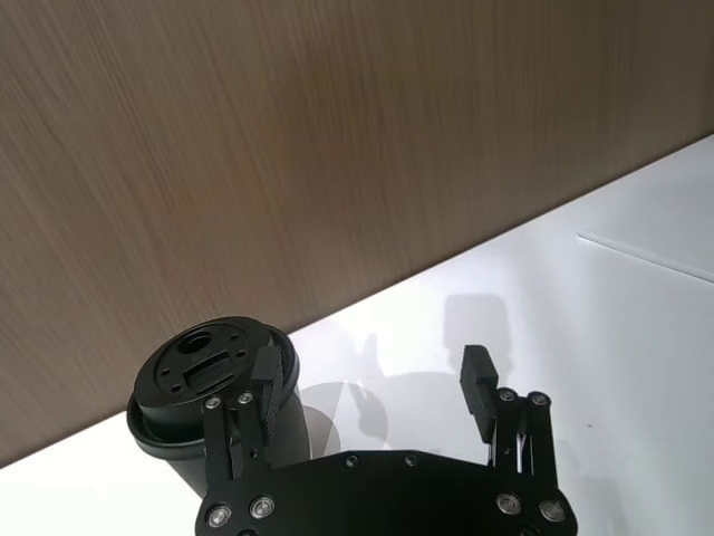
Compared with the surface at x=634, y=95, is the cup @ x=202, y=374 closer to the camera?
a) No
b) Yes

b

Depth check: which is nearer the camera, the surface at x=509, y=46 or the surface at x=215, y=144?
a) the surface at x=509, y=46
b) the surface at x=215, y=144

b

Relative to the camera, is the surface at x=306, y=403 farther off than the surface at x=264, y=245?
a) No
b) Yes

a

